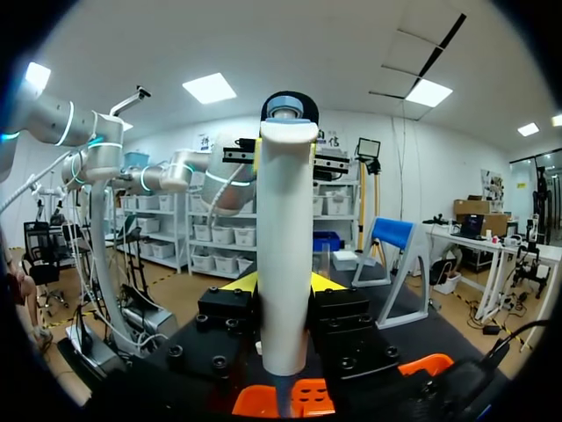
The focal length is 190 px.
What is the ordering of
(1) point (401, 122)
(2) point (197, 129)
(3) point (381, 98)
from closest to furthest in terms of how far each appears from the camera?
1. (3) point (381, 98)
2. (1) point (401, 122)
3. (2) point (197, 129)

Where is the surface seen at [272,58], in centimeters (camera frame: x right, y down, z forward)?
(-13.2, -159.9, 155.7)

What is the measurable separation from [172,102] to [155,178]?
2442 millimetres

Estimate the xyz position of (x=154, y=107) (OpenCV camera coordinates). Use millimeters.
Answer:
(-2180, -1635, 2225)

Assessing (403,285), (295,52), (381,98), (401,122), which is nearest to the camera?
(403,285)

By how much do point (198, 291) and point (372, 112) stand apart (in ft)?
12.14

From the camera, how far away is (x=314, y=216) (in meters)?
2.14

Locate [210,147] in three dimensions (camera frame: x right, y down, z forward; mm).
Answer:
(-1298, -1009, 2945)

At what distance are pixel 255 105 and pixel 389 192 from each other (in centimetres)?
249.8

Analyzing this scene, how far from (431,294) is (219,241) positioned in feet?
9.38

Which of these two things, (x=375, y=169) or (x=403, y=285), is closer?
(x=403, y=285)

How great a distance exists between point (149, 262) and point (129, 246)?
1.66 m

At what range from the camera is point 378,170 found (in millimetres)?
2079

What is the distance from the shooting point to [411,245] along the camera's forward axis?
1.122 ft

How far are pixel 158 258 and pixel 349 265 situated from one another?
10.018 ft

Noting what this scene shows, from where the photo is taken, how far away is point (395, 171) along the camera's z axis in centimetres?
252.0

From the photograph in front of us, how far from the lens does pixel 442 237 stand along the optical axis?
162.4cm

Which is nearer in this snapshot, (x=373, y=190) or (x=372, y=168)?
(x=372, y=168)

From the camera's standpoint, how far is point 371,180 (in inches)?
99.73

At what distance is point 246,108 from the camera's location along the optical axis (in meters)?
2.70

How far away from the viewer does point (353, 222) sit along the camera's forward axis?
8.359ft

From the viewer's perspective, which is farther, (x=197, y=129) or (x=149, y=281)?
(x=197, y=129)

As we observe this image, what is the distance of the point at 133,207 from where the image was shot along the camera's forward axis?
8.593ft
